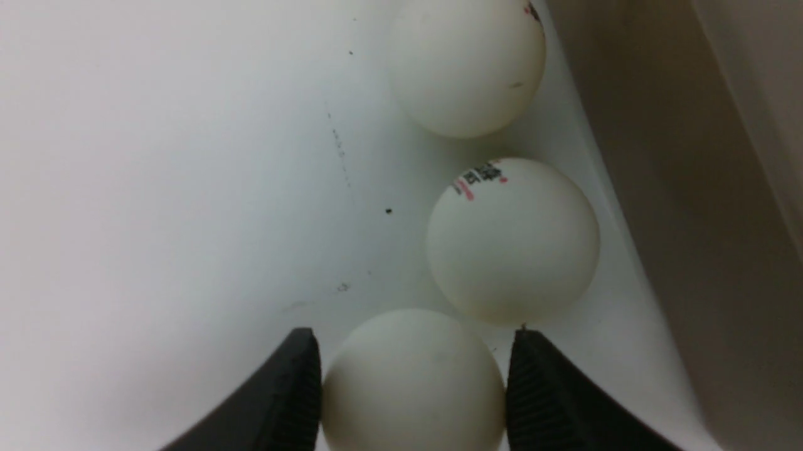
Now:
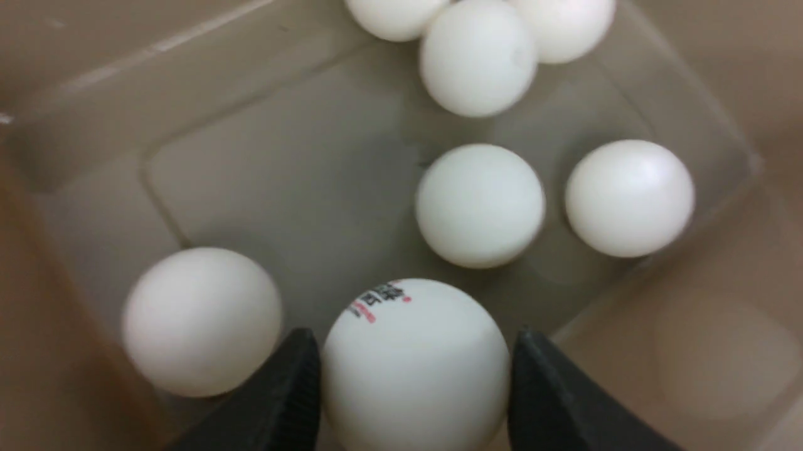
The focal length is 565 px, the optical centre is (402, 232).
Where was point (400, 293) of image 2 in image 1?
moved
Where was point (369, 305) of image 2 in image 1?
moved
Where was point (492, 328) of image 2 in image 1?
moved
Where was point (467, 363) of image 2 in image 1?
moved
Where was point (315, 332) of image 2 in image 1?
on the gripper
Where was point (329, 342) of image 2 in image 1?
moved
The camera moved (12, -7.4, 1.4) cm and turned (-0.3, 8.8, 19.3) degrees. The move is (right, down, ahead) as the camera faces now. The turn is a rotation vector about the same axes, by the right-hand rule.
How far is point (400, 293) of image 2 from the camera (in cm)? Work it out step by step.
In image 1: it moved, so can't triangulate
Depth: about 12.0 cm
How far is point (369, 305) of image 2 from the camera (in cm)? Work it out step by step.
In image 1: it moved, so can't triangulate
Depth: about 11.7 cm
